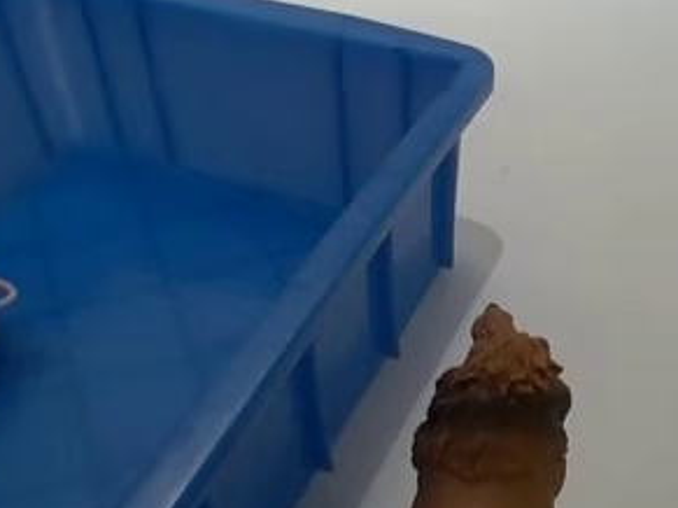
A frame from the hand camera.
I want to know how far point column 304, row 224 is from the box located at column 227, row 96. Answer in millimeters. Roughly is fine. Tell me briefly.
Looks like 51 millimetres.
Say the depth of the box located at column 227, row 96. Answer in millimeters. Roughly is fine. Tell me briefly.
Its depth is about 334 millimetres.
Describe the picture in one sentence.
A blue ribbed bin sits on a white surface, with a rough-topped brown object partly in view beside it and a bit of something with a pale loop at the left edge.
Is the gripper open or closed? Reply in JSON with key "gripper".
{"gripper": "not visible"}
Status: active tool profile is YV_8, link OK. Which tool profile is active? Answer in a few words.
YV_8
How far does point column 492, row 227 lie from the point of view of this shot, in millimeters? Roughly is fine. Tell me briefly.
Point column 492, row 227 sits about 340 millimetres away.
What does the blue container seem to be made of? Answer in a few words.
Molded plastic
